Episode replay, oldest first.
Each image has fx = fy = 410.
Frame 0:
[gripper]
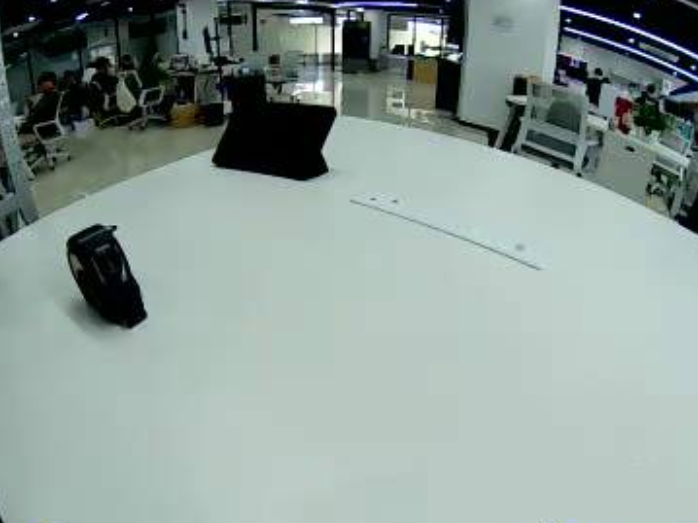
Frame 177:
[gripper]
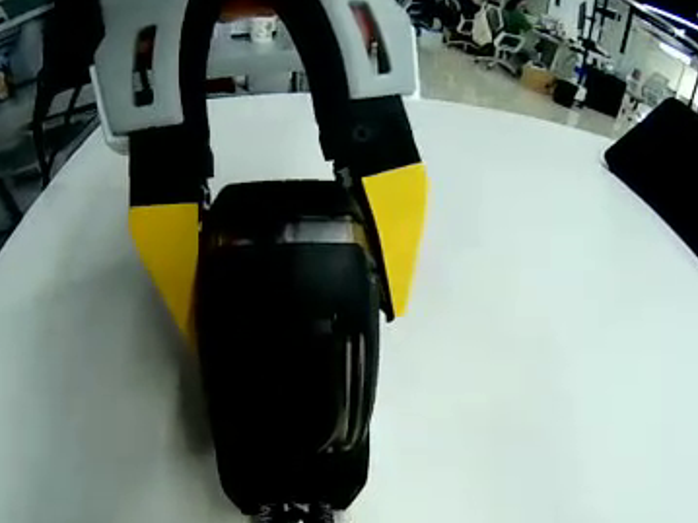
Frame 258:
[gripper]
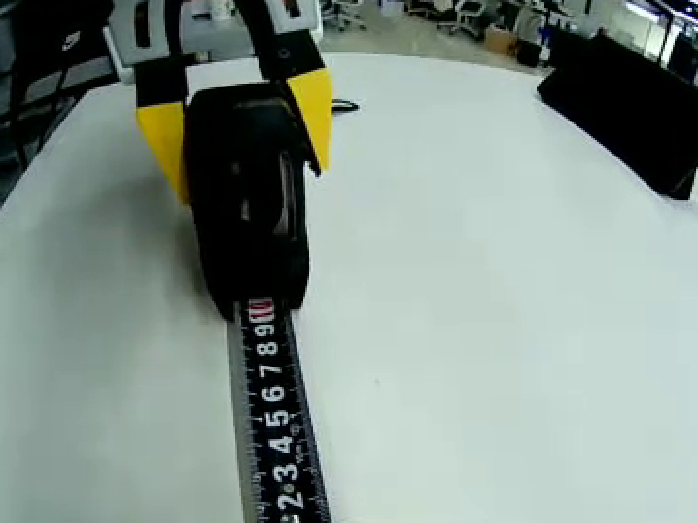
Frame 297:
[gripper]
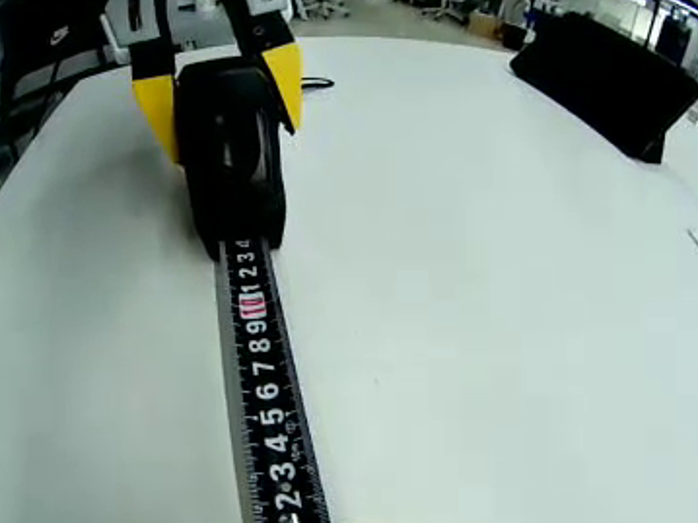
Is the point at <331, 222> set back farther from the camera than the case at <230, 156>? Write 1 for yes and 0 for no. 1
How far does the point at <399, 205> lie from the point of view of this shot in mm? It's about 240 mm away.
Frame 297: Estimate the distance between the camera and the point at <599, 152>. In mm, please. Roughly 355 mm.
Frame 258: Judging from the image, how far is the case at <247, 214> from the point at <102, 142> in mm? Approximately 260 mm.
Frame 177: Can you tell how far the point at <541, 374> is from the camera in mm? 174 mm, roughly.
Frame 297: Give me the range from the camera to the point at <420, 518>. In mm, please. Estimated at 120 mm.
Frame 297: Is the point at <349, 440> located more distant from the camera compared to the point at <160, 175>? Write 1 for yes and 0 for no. 0
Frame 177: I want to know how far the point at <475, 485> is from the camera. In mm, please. Its depth is about 130 mm.
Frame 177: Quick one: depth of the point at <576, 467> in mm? That's 138 mm.
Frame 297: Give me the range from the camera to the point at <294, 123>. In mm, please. Estimated at 209 mm.
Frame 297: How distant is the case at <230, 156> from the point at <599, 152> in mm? It's about 363 mm.
